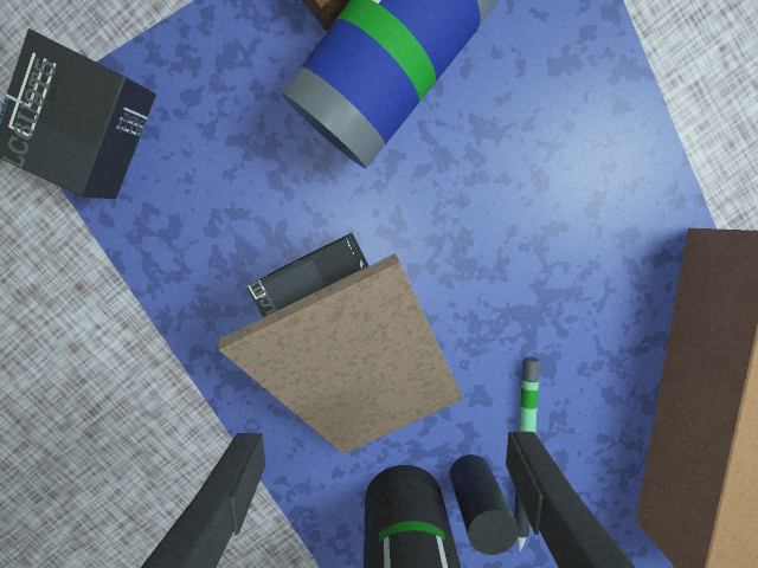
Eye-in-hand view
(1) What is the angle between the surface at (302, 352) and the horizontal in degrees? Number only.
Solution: 35
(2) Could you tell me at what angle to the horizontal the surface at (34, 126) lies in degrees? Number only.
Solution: 0
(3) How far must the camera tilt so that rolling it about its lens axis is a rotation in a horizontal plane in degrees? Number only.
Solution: 10
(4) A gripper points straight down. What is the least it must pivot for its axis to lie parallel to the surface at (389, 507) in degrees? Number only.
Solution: 0
